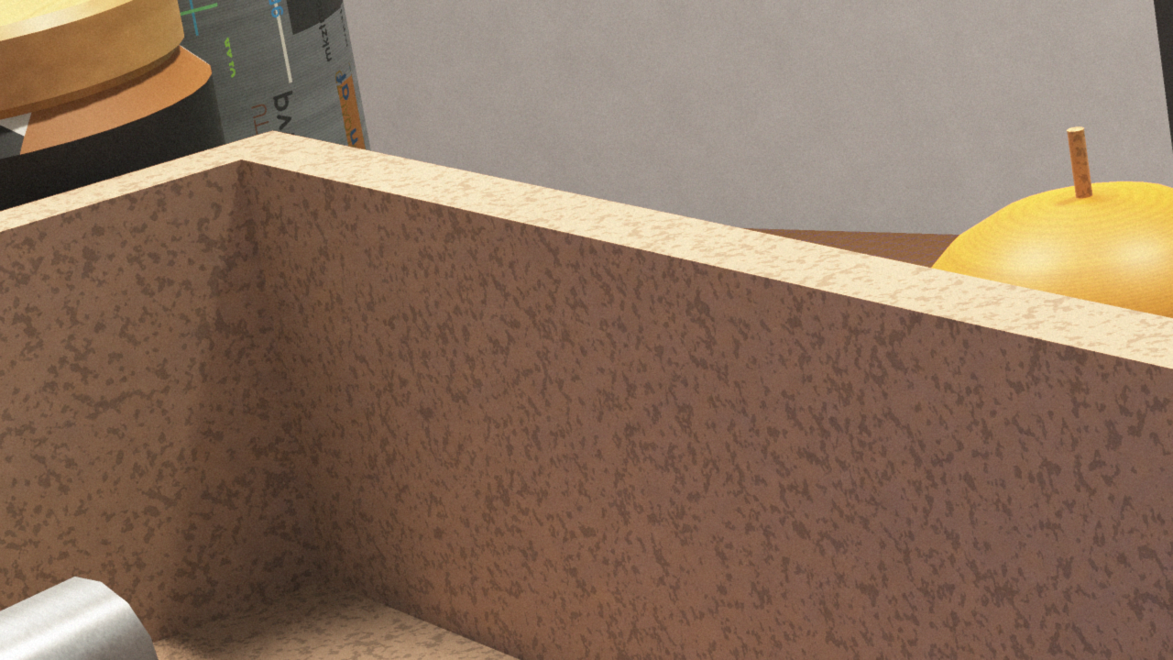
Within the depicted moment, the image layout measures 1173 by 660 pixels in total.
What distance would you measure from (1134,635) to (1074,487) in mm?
19

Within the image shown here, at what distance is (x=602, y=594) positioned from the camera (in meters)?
0.548

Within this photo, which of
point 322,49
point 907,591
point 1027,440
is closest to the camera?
point 1027,440

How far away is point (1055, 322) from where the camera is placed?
448 millimetres

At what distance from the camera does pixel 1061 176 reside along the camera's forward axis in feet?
12.831

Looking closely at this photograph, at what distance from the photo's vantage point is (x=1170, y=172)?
3.830m

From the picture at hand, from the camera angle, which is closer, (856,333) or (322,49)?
(856,333)

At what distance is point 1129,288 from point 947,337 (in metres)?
0.087

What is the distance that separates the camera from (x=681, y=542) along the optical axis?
0.525 m

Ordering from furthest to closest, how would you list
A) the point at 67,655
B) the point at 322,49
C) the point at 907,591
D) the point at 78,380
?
1. the point at 322,49
2. the point at 78,380
3. the point at 67,655
4. the point at 907,591

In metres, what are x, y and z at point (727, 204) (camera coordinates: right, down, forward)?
(0.155, -0.138, 4.188)

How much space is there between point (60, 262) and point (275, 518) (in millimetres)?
59

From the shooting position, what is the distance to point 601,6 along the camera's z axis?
165.61 inches

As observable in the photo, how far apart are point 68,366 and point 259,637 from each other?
0.053 metres

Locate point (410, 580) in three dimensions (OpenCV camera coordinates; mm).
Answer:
(-28, 39, 599)

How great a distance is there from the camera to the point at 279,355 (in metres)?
0.615

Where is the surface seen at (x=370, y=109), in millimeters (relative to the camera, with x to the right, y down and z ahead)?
(-253, -259, 4466)

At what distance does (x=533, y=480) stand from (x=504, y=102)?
379.3 centimetres

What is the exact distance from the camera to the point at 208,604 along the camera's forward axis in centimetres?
61.5

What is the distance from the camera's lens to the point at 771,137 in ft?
13.523

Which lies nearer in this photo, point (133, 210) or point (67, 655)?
point (67, 655)

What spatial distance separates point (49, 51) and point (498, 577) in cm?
11.6
